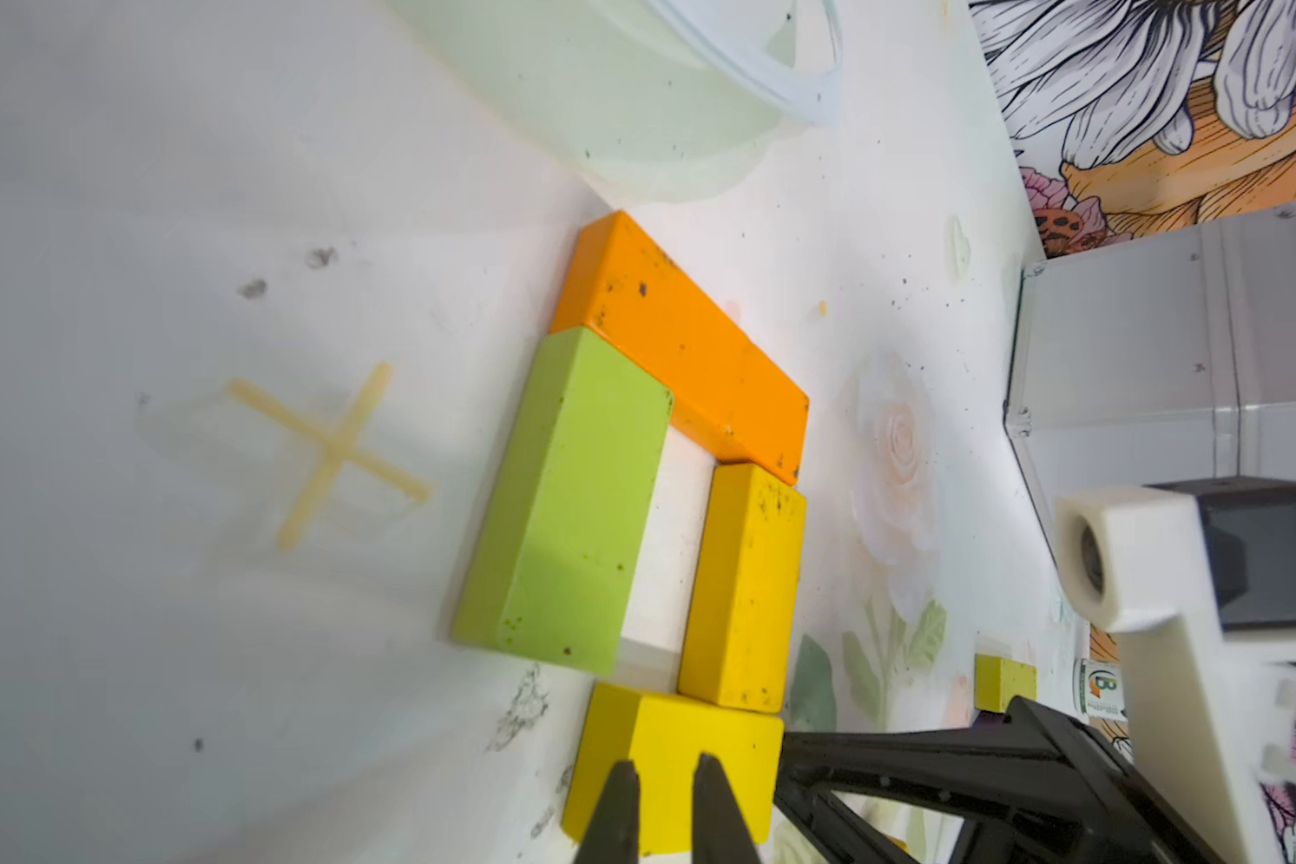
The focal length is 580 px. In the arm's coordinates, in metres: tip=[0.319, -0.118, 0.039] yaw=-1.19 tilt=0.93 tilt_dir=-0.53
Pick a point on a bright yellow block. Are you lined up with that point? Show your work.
Bright yellow block: pixel (674, 727)
Going straight down, the gripper lands at: (541, 731)
Error right in the image ≈ 0.026 m
Error up in the image ≈ -0.003 m
Image right, in the arm's axes = (cos(yaw), sin(yaw)) = (cos(-1.19), sin(-1.19)) = (0.372, -0.928)
Image up, in the arm's axes = (-sin(yaw), cos(yaw)) = (0.928, 0.372)
Move = error right × image right + error up × image up = 0.026 × (0.372, -0.928) + (-0.003) × (0.928, 0.372) = (0.007, -0.025) m
Target = tip + move = (0.319, -0.118) + (0.007, -0.025) = (0.326, -0.143) m
Distance to move = √(0.007² + (-0.025)²) = 0.026 m
Lined up (within 0.02 m)? 0.026 ≥ 0.02, so no
